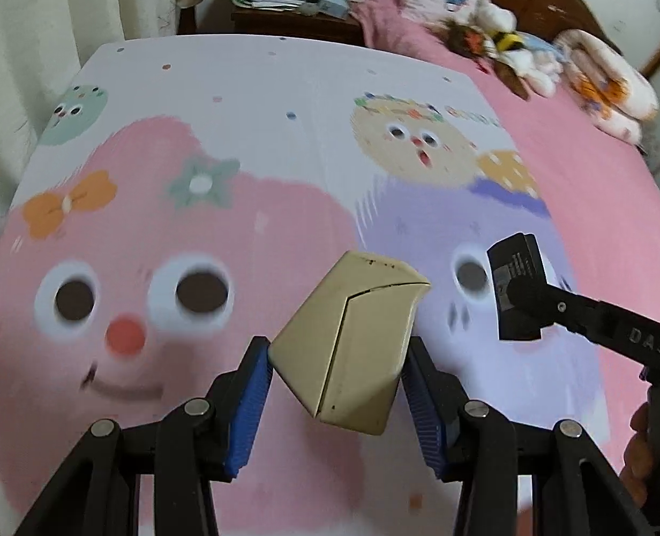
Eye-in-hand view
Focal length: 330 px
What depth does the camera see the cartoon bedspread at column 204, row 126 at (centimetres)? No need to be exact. About 31cm.
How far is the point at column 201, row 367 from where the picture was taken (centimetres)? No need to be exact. About 21cm.
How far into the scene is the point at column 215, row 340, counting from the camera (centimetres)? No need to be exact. About 22cm.
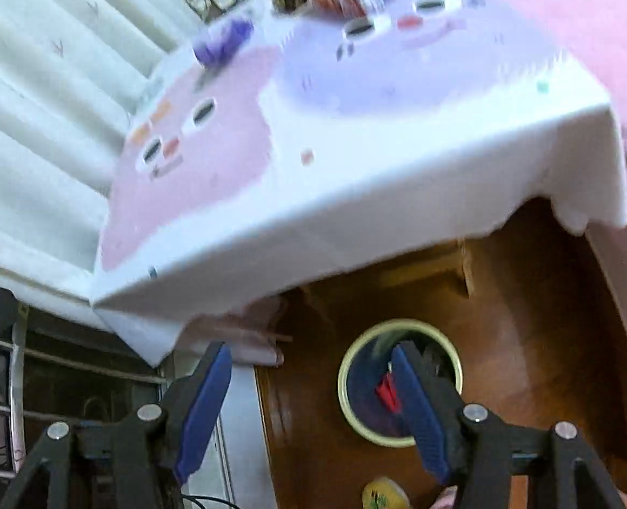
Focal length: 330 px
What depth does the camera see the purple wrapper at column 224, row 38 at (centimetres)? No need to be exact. About 41cm.
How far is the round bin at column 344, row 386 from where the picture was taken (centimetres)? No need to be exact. About 61cm.
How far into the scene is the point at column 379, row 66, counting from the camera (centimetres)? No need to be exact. About 30cm.
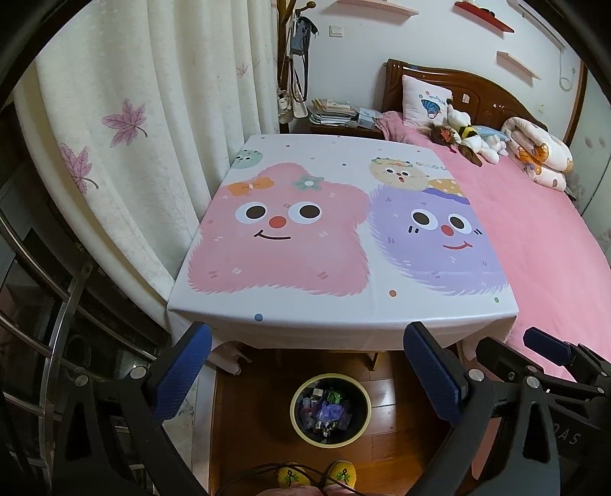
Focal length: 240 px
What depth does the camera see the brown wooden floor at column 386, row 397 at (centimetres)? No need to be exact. About 80cm.
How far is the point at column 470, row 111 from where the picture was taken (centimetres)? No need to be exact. About 119cm.
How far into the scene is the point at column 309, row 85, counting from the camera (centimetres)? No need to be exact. About 129cm.
